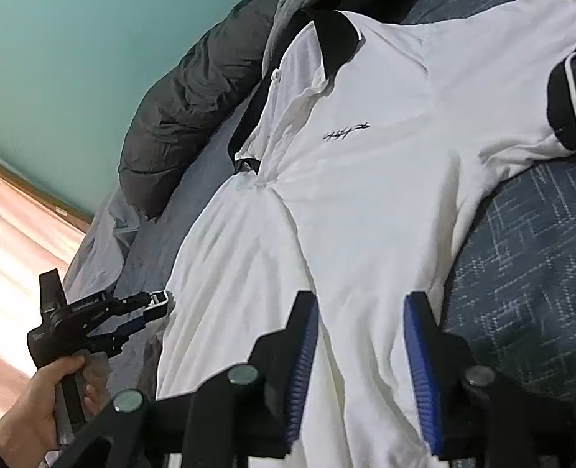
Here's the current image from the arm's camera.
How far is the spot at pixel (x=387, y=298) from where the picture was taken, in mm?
196 millimetres
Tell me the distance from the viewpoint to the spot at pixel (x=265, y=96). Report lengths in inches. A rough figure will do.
20 inches
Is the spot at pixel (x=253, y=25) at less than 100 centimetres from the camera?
Yes
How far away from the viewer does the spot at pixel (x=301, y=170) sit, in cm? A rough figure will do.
36 centimetres
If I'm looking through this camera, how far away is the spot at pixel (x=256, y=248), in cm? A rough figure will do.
36 centimetres
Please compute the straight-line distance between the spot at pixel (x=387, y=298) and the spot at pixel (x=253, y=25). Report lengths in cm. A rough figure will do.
79 centimetres
